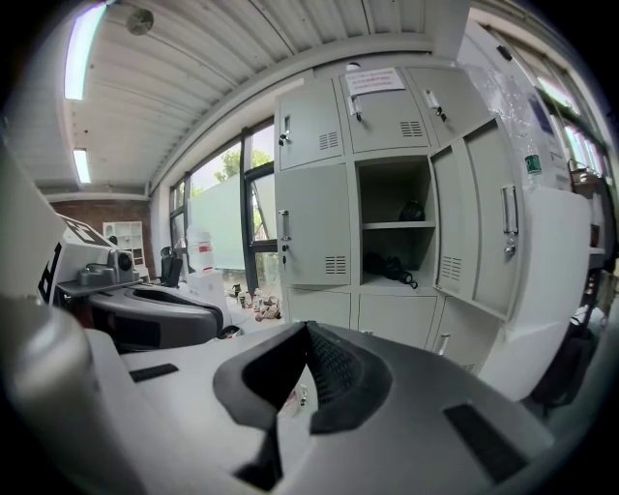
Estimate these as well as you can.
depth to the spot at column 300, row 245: 19.8in
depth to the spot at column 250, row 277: 63.6in
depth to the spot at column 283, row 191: 19.5in
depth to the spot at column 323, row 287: 20.5in
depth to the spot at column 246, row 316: 53.4in
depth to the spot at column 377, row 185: 29.1in
